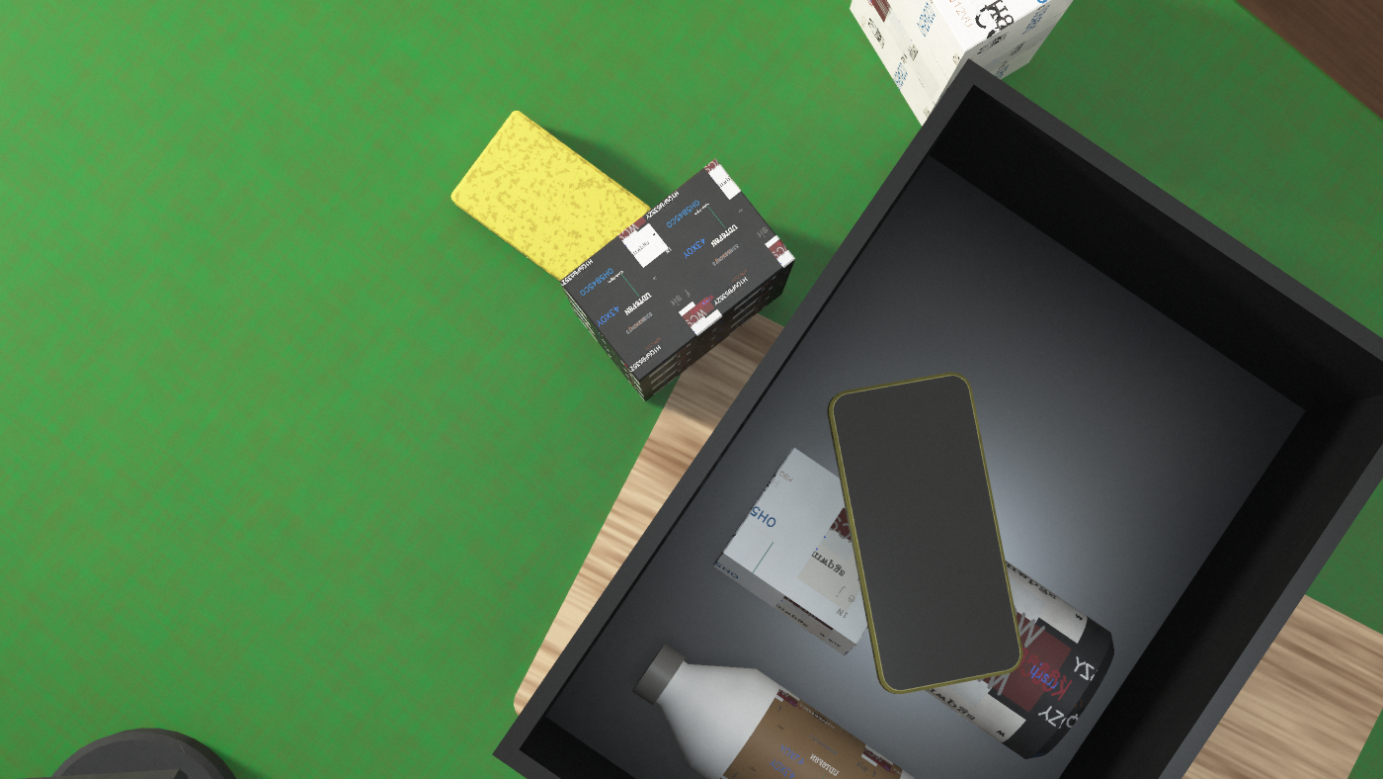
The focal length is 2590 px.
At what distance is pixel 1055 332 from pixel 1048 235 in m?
0.052

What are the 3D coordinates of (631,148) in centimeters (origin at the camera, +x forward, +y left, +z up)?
(139.2, 3.2, 12.9)

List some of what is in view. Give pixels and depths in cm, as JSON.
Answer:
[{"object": "phone", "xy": [925, 533], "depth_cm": 128.8}, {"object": "sponge", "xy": [544, 198], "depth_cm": 136.1}]

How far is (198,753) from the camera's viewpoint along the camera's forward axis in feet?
4.401

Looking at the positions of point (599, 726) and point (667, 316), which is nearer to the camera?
point (667, 316)

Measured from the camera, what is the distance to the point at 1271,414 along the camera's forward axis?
138.1cm

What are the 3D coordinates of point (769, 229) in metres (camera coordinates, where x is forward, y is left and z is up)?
(1.213, -0.036, 0.075)

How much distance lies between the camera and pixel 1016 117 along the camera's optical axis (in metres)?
1.179

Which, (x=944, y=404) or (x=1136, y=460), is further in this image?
(x=1136, y=460)

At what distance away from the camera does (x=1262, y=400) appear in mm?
1382

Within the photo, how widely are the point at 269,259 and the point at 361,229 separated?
0.170 ft

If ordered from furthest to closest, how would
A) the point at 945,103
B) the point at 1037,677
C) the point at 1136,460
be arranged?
the point at 1136,460, the point at 1037,677, the point at 945,103

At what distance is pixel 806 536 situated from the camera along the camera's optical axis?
134.0 cm

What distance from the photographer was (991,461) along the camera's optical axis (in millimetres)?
1380

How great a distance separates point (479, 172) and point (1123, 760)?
0.449 metres

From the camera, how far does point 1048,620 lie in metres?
1.306

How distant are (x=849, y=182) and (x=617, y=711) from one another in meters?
0.308

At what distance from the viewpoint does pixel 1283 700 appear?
137.3cm
